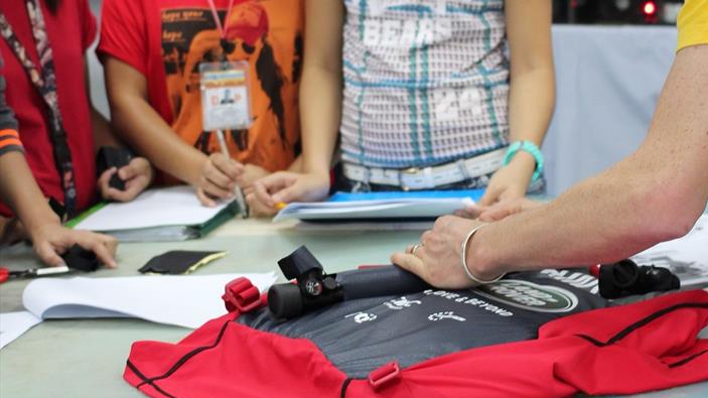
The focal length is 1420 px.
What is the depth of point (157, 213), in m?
2.311
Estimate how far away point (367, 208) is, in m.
2.139
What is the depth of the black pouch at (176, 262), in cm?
204.3
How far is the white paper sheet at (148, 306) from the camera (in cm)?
185.1
